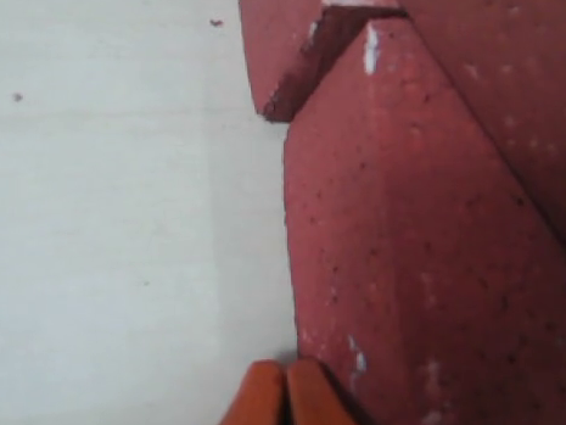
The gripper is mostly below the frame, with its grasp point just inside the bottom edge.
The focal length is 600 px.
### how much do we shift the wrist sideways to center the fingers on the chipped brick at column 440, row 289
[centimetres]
2.3 to the right

